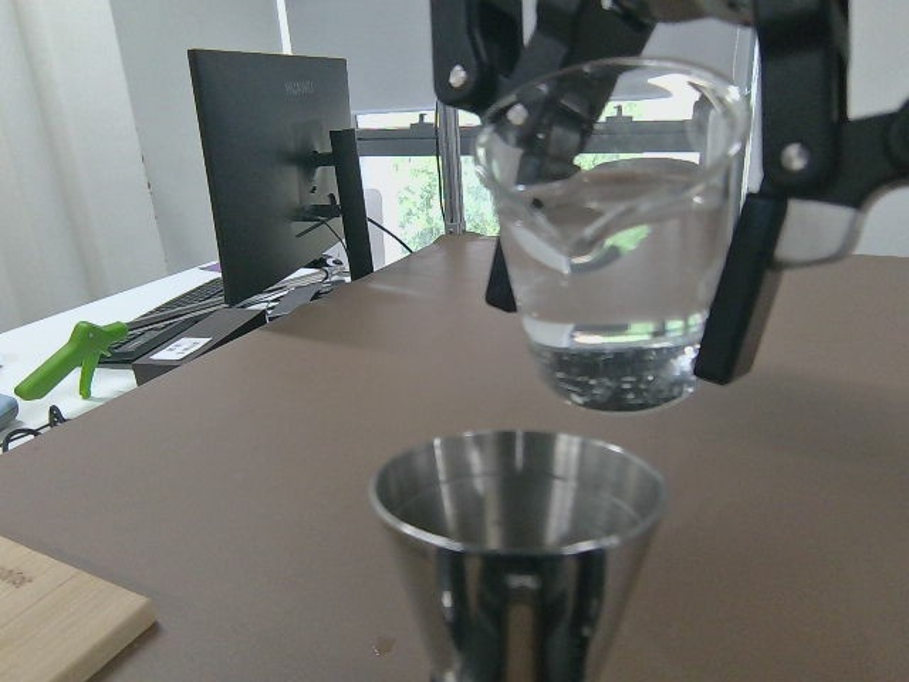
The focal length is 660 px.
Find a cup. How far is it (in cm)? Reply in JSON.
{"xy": [617, 205], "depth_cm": 13.2}
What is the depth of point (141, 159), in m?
2.158
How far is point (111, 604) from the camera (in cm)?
38.8
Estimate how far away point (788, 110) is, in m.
0.121
